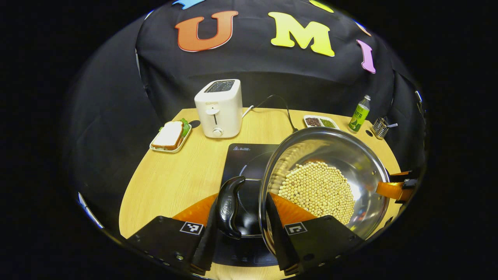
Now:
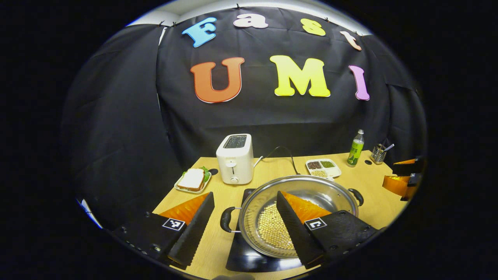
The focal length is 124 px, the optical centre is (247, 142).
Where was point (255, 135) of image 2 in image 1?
[245, 82]
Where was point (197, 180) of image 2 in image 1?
[174, 135]
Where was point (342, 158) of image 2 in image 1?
[342, 121]
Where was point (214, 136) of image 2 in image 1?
[198, 85]
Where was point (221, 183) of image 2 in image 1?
[202, 137]
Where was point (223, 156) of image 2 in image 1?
[202, 101]
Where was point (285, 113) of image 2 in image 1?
[282, 62]
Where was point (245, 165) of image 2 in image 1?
[231, 113]
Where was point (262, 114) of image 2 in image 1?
[254, 61]
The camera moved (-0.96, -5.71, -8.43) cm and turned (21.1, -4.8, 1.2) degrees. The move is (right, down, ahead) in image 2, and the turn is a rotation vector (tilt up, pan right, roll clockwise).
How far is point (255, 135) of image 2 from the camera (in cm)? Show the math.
In image 1: (245, 82)
Lens distortion: too large to triangulate
Estimated depth ≈ 68.2 cm
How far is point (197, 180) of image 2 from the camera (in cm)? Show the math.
In image 1: (174, 135)
Lens distortion: too large to triangulate
Estimated depth ≈ 43.6 cm
